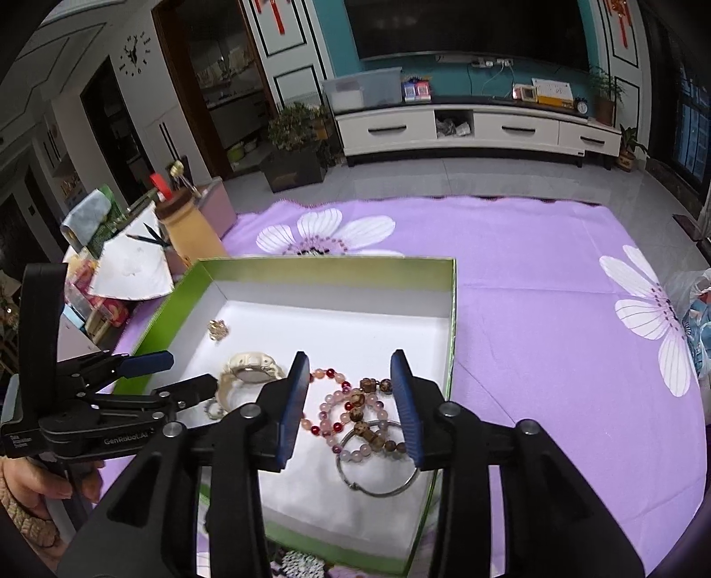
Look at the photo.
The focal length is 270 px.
Between the spot at pixel [555, 261] and the spot at pixel [160, 355], what's closest to the camera?
Answer: The spot at pixel [160, 355].
Between the spot at pixel [377, 96] and the spot at pixel [432, 225], what's closest to the camera?
Answer: The spot at pixel [432, 225].
Between the spot at pixel [205, 343] and the spot at pixel [487, 106], what's closest to the camera?
Answer: The spot at pixel [205, 343].
What's the depth to the spot at pixel [330, 335], in mm?
Answer: 260 mm.
